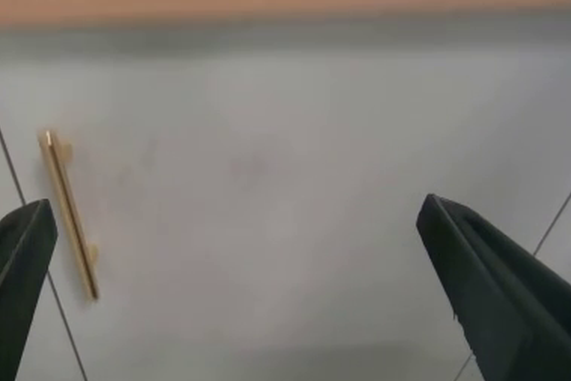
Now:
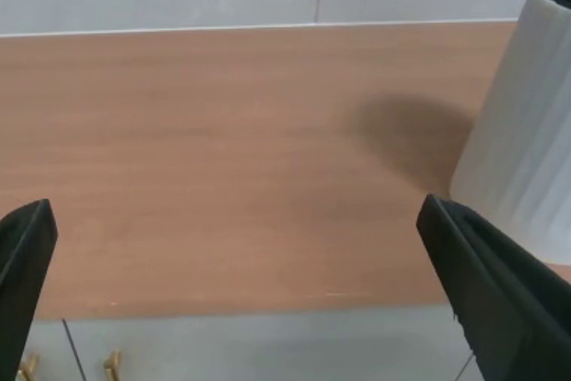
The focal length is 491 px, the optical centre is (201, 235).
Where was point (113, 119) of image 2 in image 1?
out of view
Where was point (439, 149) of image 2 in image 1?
out of view
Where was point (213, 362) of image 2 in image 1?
[211, 139]
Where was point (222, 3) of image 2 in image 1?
out of view
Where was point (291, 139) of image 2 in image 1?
out of view
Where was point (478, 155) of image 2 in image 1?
out of view
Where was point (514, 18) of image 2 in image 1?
out of view
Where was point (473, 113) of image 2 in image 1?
out of view
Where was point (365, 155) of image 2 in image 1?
out of view
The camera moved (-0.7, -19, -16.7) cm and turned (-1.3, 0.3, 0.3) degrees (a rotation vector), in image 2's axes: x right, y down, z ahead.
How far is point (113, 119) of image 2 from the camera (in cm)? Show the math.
Same point in image 1: out of view, so can't triangulate
Depth by eye ≈ 62.1 cm
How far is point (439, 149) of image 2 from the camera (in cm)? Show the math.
Same point in image 1: out of view, so can't triangulate
Depth by eye ≈ 56.7 cm
